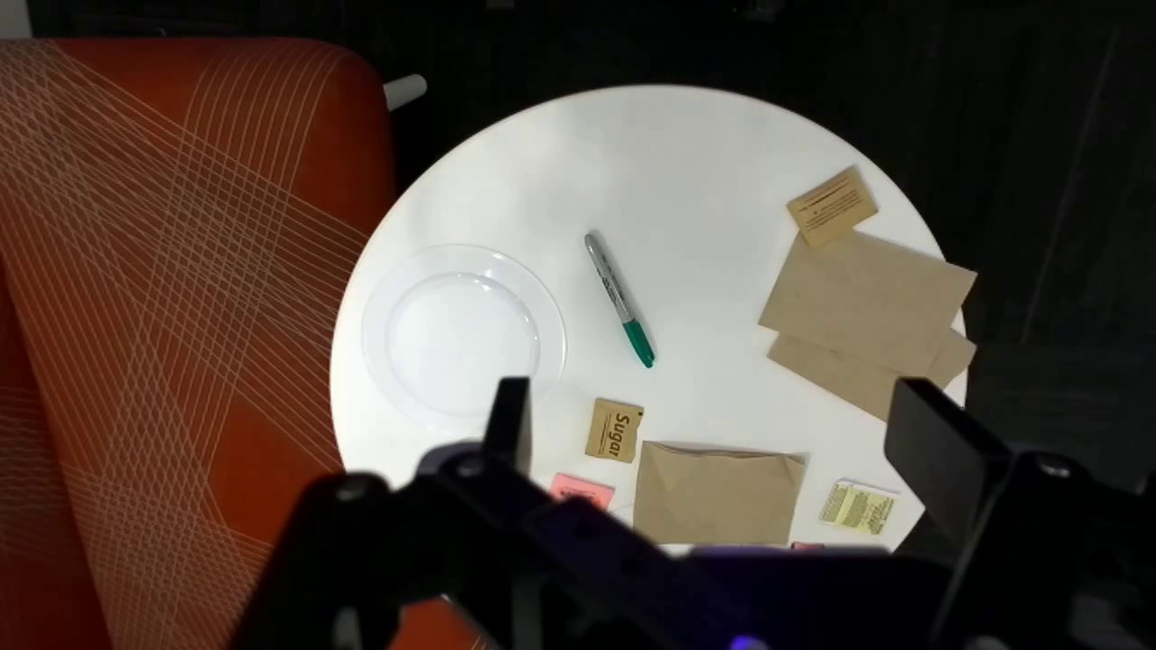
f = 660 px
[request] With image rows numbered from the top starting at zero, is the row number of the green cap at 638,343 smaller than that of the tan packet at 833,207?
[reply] no
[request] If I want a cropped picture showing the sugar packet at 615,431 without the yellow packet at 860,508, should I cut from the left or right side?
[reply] right
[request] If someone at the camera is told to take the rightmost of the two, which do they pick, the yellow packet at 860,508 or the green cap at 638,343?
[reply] the yellow packet
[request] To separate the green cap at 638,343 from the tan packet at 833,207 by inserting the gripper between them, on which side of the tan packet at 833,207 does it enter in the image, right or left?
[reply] left
